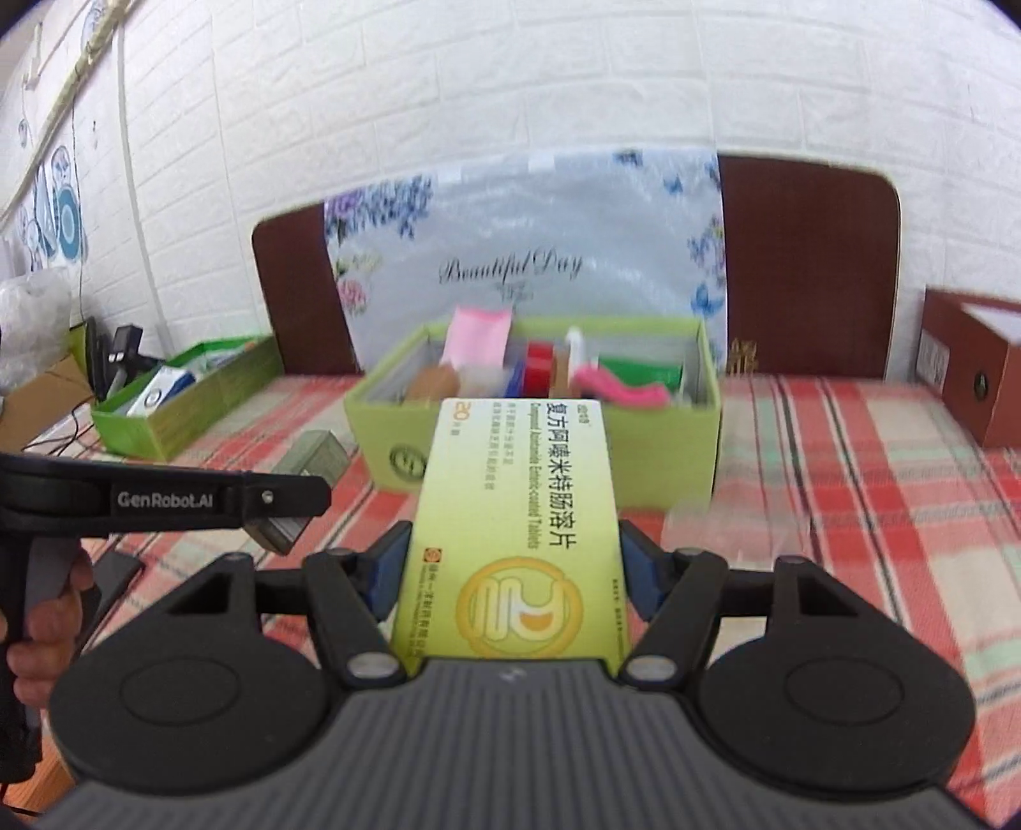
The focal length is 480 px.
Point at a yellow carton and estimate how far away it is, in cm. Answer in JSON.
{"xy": [515, 572], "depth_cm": 12.1}
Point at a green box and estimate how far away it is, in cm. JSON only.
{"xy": [661, 451], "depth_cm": 30.4}
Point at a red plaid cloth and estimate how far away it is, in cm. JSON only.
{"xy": [863, 479], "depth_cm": 31.0}
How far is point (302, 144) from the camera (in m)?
0.548
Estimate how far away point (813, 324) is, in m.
0.446
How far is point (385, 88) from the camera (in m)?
0.481
